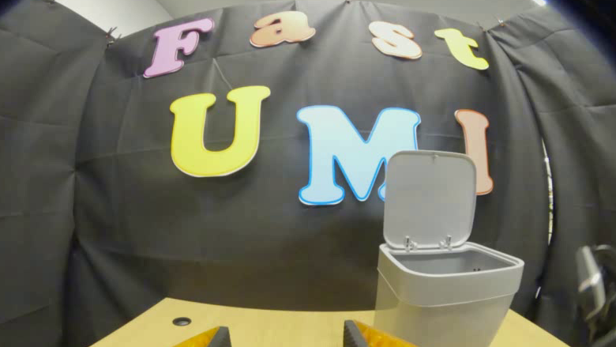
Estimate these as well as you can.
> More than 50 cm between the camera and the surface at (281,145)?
yes
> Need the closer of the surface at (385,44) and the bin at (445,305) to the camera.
the bin at (445,305)
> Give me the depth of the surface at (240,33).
about 91.6 cm
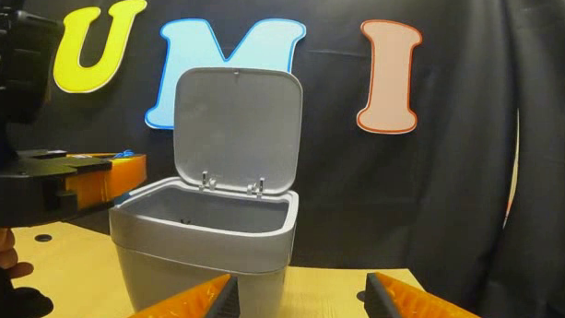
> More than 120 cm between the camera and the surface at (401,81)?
no
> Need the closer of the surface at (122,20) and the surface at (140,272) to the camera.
the surface at (140,272)
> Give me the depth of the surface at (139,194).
about 34.0 cm
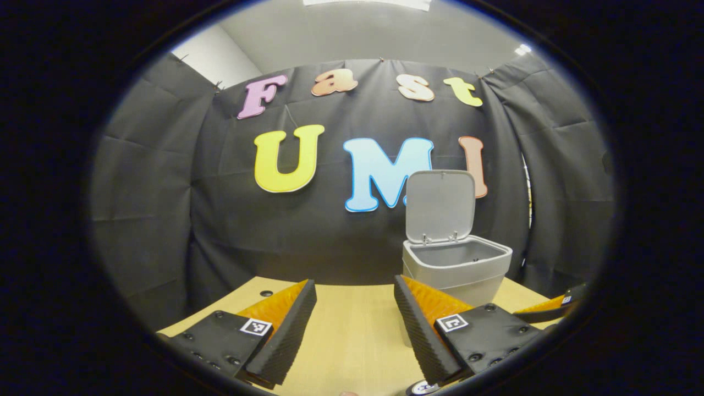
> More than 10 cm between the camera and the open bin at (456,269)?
yes
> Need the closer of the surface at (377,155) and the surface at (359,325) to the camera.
the surface at (359,325)
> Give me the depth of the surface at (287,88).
about 79.5 cm
